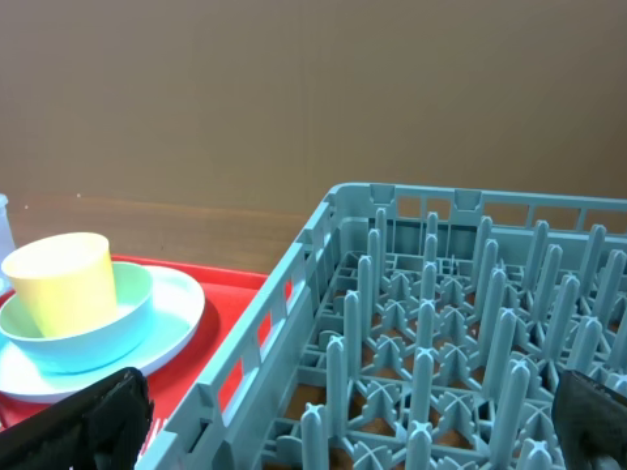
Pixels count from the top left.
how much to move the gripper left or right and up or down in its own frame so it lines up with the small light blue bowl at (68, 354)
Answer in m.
Move the gripper 0.214 m to the left and 0.144 m down.
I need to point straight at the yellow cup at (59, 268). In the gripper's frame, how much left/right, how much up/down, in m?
In the gripper's frame, pointing the fingers straight at the yellow cup at (59, 268) calls for a shift of 0.228 m to the left and 0.089 m down.
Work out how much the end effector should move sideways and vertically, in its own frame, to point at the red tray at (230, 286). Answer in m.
The alignment correction needed for the red tray at (230, 286) in the gripper frame is 0.135 m to the left and 0.177 m down.
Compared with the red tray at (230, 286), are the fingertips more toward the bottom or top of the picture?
The fingertips are nearer the bottom of the picture than the red tray at (230, 286).
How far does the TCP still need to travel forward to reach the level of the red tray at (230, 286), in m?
0.330 m.
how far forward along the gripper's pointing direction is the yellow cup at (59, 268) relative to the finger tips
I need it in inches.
About 8.4 in along the axis.
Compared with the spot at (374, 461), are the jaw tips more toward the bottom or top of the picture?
The jaw tips are nearer the top of the picture than the spot at (374, 461).
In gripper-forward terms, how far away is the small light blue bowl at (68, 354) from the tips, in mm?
178 mm along the approach axis.
